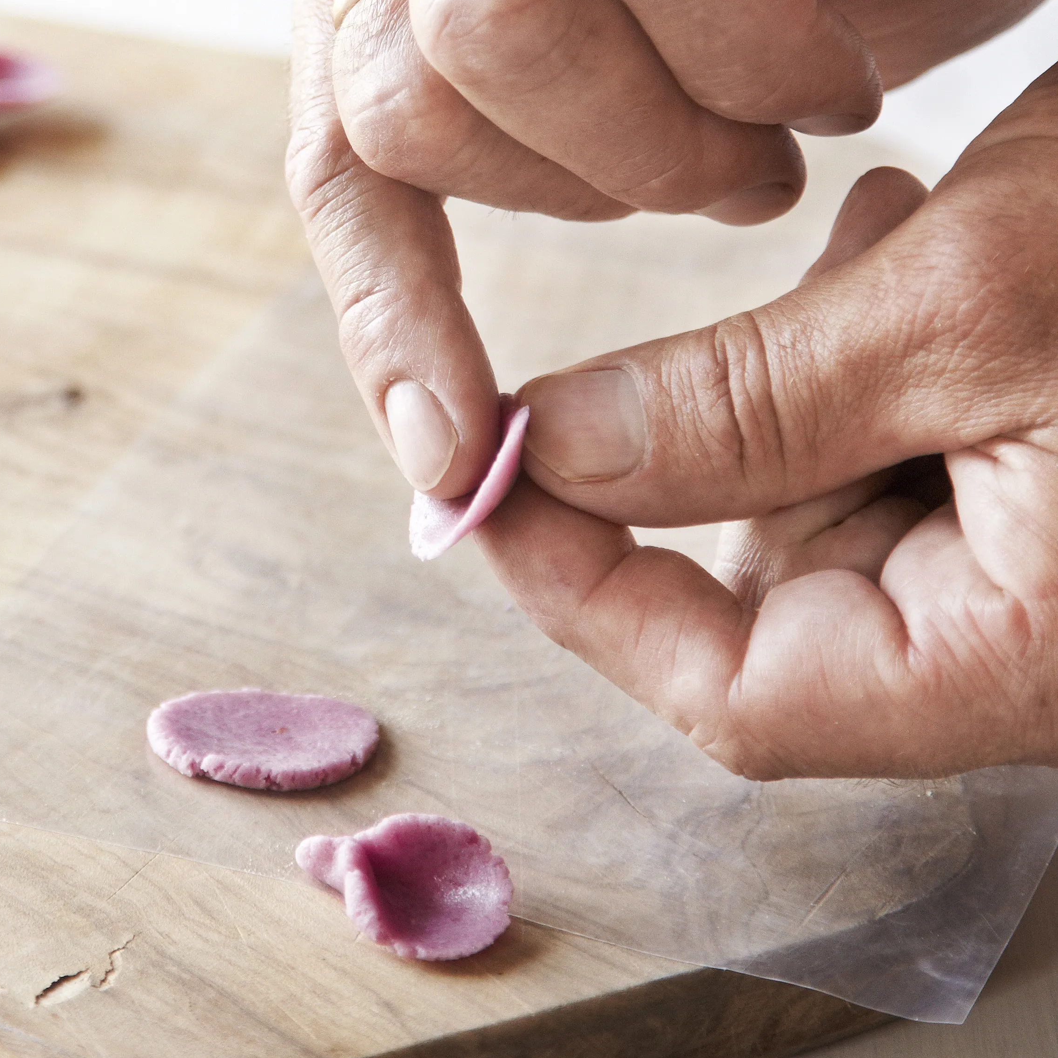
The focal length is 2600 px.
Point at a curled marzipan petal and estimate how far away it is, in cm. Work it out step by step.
Location: (416, 884)
Endpoints: (297, 849), (506, 910)
Size in pixels = √((506 − 297)² + (910 − 849)²) = 218 px
Physical size ≈ 2.5 cm
Distance = focal length × physical size ÷ size in pixels = 2600 × 2.5 ÷ 218 = 29.8 cm
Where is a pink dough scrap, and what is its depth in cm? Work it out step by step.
Location: (263, 738)
Endpoints: (149, 732), (377, 743)
Size in pixels = √((377 − 149)² + (743 − 732)²) = 228 px
Physical size ≈ 2.8 cm
Distance = focal length × physical size ÷ size in pixels = 2600 × 2.8 ÷ 228 = 31.9 cm
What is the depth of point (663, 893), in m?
0.304
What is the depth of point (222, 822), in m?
0.313
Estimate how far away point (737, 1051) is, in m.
0.297
